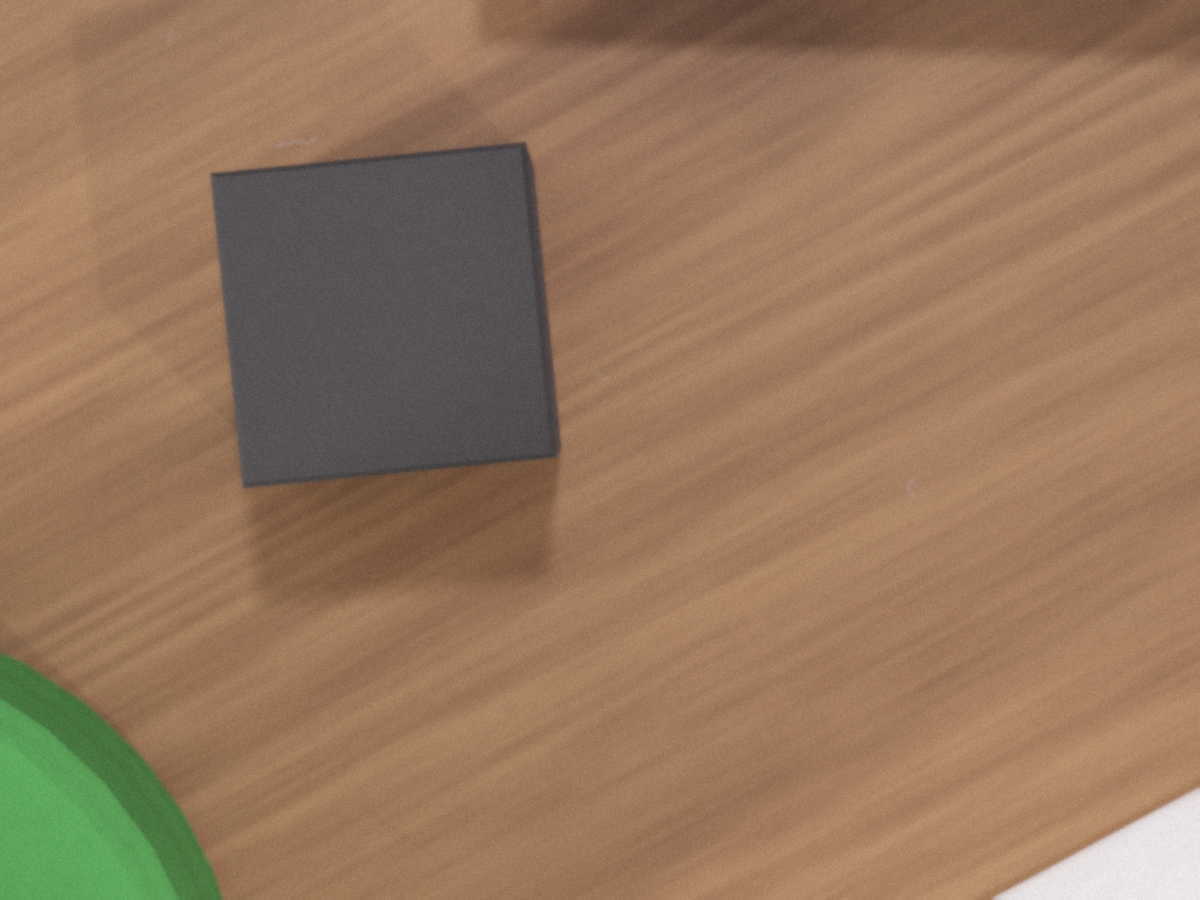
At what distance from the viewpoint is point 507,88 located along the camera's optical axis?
0.39 metres

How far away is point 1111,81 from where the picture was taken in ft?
1.26

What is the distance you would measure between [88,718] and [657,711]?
0.287 ft

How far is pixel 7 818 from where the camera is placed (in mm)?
354

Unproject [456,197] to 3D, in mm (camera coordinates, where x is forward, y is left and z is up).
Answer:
(342, 20, 35)

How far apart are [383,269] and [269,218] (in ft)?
0.06

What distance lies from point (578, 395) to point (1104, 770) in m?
0.10

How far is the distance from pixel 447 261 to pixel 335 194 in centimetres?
1.8

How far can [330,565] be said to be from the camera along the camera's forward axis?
1.271ft

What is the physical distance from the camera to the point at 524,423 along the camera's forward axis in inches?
13.50

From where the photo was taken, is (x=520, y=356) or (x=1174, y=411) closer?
(x=520, y=356)

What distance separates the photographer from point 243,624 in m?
0.39

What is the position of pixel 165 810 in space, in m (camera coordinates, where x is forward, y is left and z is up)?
(0.376, 0.066, -0.055)

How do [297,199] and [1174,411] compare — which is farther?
[1174,411]

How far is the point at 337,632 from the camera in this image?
388 millimetres

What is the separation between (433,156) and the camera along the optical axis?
342 millimetres

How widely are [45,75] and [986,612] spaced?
0.553 feet

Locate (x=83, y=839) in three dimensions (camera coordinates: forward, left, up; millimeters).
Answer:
(354, 74, -56)

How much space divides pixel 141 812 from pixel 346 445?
6.6 centimetres

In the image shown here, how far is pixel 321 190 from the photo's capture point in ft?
1.12

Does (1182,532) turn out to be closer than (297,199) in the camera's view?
No
